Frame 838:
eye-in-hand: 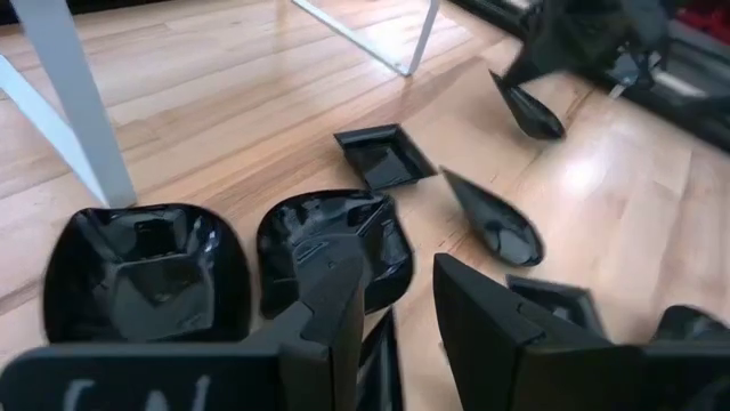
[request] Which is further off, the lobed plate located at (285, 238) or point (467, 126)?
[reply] point (467, 126)
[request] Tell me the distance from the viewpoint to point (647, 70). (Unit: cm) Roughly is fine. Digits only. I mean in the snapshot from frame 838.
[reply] 51
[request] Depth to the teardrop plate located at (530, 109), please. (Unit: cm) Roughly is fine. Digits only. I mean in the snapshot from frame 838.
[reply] 38
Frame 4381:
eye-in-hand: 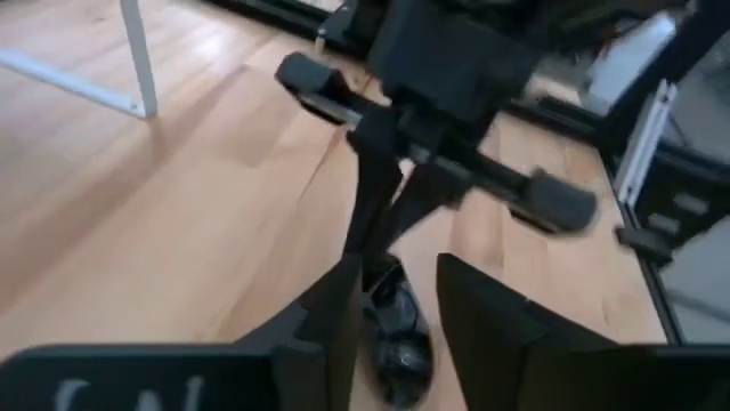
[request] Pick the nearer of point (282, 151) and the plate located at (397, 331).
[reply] plate located at (397, 331)
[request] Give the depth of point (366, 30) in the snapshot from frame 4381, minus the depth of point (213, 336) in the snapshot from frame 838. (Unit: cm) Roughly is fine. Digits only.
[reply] 32
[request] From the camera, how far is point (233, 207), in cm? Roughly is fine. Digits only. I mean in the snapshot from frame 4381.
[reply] 30
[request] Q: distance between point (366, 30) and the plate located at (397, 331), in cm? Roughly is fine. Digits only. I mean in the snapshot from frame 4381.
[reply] 43
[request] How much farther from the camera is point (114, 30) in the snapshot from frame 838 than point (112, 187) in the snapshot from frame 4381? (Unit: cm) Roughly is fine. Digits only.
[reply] 6
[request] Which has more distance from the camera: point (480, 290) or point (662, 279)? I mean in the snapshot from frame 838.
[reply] point (662, 279)
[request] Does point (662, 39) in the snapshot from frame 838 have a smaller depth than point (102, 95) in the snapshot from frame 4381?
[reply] Yes.
